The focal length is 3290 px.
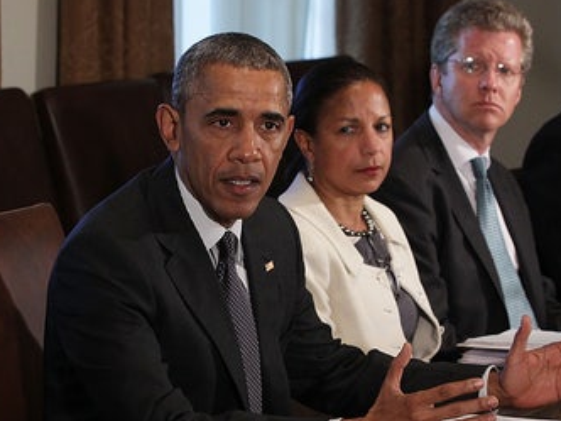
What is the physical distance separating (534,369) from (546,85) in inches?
334

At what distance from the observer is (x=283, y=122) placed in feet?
18.2

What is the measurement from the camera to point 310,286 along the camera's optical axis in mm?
6414

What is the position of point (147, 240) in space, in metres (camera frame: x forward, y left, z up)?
(5.25, 0.21, -0.05)

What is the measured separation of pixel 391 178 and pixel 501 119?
0.55 metres

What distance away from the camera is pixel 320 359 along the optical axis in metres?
5.85

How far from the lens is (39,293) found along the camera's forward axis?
218 inches

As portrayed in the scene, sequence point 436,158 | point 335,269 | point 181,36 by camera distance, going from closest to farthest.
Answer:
1. point 335,269
2. point 436,158
3. point 181,36

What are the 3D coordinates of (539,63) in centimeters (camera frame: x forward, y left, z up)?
(1381, -108, 61)

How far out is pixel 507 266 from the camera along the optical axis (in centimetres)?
778

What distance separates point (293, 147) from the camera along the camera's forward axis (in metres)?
9.45

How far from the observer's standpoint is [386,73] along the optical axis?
41.9 ft

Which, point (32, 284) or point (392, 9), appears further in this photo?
point (392, 9)

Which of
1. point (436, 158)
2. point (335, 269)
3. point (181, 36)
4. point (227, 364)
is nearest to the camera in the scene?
point (227, 364)

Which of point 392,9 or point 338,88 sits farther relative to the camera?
point 392,9

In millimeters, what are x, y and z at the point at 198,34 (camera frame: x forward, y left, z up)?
(11577, 288, 618)

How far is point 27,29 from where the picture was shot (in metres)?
10.2

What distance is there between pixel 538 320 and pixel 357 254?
4.55ft

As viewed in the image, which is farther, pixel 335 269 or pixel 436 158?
pixel 436 158

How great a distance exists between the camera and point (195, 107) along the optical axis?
5464mm

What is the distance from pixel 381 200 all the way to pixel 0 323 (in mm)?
2270

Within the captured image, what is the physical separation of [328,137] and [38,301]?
1328 millimetres

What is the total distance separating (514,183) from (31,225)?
104 inches
